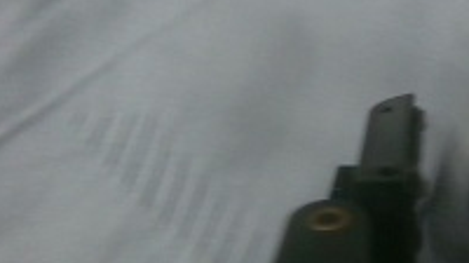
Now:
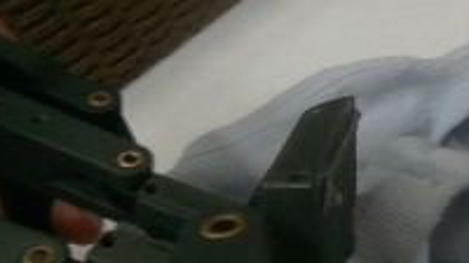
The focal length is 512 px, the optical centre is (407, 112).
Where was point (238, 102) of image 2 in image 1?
out of view
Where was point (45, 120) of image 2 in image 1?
moved
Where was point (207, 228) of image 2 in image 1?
on the gripper
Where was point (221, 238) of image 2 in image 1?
on the gripper
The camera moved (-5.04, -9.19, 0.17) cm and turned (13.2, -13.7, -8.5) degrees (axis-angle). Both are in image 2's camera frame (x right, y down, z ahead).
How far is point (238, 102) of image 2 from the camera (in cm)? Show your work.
In image 1: out of view, so can't triangulate
Estimated depth ≈ 31.7 cm
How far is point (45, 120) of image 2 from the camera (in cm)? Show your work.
In image 1: it moved, so can't triangulate
Estimated depth ≈ 12.1 cm
